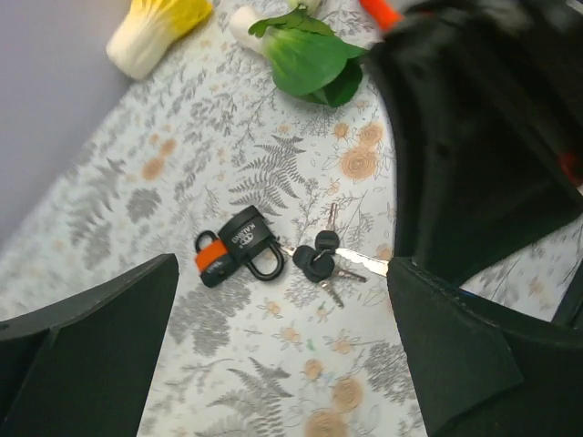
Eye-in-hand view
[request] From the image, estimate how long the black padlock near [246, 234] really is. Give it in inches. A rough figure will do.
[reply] 3 inches.
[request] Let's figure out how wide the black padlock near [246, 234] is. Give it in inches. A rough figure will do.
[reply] 2 inches.
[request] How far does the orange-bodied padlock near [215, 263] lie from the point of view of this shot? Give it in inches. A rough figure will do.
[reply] 16 inches.
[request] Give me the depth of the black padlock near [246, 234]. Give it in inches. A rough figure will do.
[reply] 16 inches.
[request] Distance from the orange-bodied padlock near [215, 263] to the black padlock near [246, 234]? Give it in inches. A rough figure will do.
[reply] 2 inches.
